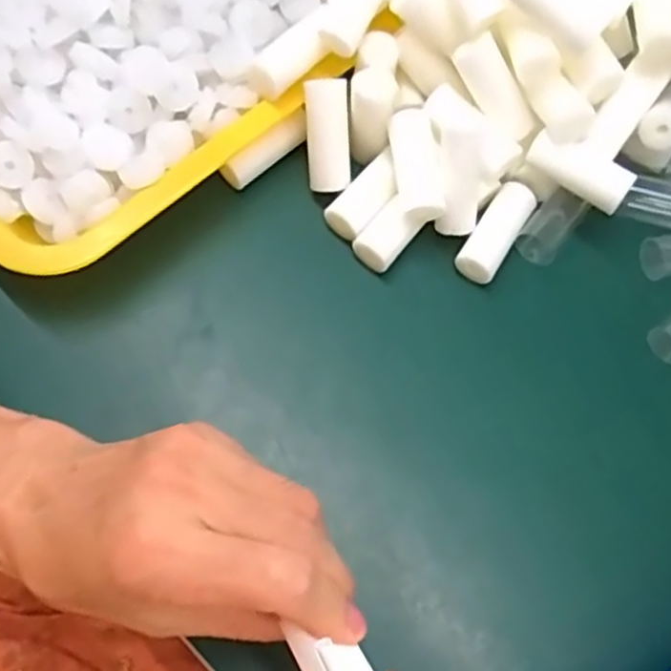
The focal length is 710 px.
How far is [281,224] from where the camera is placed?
1.216ft

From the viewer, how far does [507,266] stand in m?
0.358

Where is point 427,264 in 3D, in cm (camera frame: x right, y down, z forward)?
(4.6, -3.5, 36.0)

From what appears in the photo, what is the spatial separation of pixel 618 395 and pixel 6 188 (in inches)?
12.03

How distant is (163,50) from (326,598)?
10.29 inches

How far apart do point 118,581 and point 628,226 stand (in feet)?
0.957

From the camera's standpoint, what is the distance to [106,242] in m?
0.326

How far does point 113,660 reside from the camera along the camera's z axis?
0.451 m

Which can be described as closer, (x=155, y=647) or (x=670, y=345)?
(x=670, y=345)

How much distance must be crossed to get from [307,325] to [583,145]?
15.8 centimetres

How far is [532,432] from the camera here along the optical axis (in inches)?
13.22

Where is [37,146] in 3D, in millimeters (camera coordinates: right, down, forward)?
(-134, -84, 335)

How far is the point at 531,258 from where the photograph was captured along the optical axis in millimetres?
359

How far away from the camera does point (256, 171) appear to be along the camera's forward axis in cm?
37.0

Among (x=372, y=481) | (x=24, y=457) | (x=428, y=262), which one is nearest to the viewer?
(x=24, y=457)

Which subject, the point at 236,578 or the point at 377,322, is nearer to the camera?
the point at 236,578

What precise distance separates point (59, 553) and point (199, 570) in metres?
0.055

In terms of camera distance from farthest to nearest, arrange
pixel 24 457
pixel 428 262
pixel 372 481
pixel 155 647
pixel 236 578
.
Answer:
pixel 155 647 > pixel 428 262 > pixel 372 481 > pixel 24 457 > pixel 236 578

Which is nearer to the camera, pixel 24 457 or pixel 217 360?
pixel 24 457

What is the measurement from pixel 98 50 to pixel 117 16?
0.058 feet

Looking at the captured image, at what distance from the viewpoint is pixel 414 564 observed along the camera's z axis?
0.308m

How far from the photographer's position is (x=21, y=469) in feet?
0.826

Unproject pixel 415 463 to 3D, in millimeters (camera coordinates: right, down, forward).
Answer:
(38, 60, 329)
